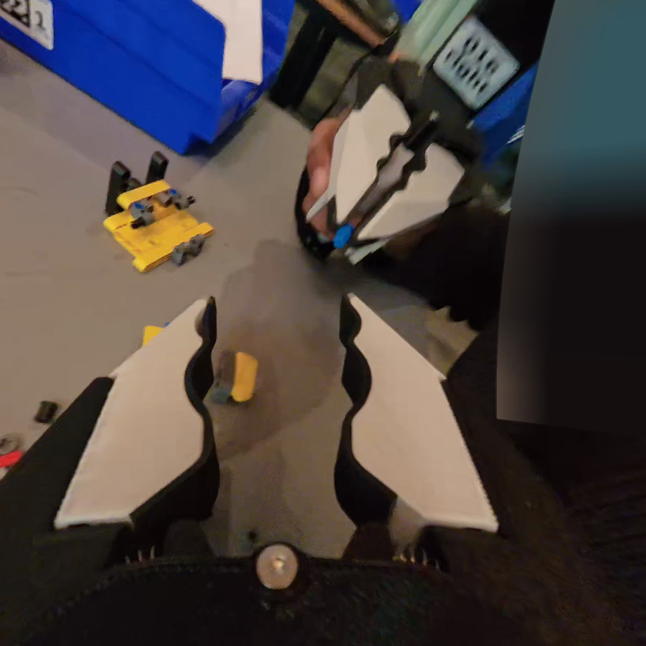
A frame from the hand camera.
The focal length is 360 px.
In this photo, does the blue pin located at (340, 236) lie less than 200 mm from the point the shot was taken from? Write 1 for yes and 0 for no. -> 1
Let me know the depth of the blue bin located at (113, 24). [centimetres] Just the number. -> 23.7
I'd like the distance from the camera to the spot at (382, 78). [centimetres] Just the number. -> 20.3
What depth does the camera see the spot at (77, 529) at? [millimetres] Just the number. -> 55
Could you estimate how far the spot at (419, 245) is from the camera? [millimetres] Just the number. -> 346
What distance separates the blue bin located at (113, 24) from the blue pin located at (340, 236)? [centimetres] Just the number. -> 24.1
